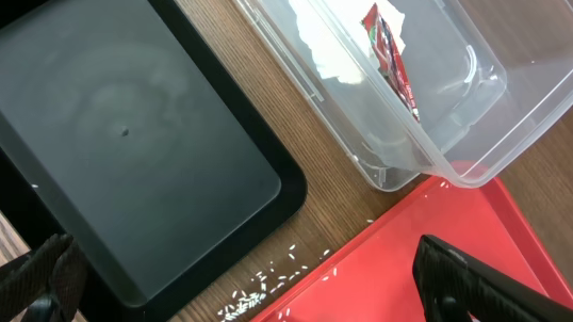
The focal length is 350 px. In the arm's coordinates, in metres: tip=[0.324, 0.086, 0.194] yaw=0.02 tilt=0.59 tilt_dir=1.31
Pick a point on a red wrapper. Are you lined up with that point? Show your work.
Red wrapper: pixel (392, 67)
Going straight down, the gripper lands at: (204, 196)
Error right in the picture ~ 0.146 m
Error up in the picture ~ 0.106 m
Picture right, in the arm's axes = (cos(yaw), sin(yaw)) = (cos(0.02), sin(0.02)) = (1.000, 0.020)
Picture up, in the arm's axes = (-sin(yaw), cos(yaw)) = (-0.020, 1.000)
Move = error right * picture right + error up * picture up = 0.146 * (1.000, 0.020) + 0.106 * (-0.020, 1.000) = (0.144, 0.109) m
Target = tip + move = (0.324, 0.086) + (0.144, 0.109) = (0.468, 0.195) m
Length of the move = sqrt(0.144**2 + 0.109**2) = 0.181 m
Lined up (within 0.02 m)? 0.181 >= 0.02, so no
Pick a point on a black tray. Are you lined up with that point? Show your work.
Black tray: pixel (28, 97)
Going straight down, the gripper lands at: (204, 196)
Error right in the picture ~ -0.144 m
Error up in the picture ~ 0.079 m
Picture right, in the arm's axes = (cos(yaw), sin(yaw)) = (cos(0.02), sin(0.02)) = (1.000, 0.020)
Picture up, in the arm's axes = (-sin(yaw), cos(yaw)) = (-0.020, 1.000)
Move = error right * picture right + error up * picture up = -0.144 * (1.000, 0.020) + 0.079 * (-0.020, 1.000) = (-0.146, 0.076) m
Target = tip + move = (0.324, 0.086) + (-0.146, 0.076) = (0.178, 0.162) m
Length of the move = sqrt((-0.146)**2 + 0.076**2) = 0.165 m
Lined up (within 0.02 m)? 0.165 >= 0.02, so no
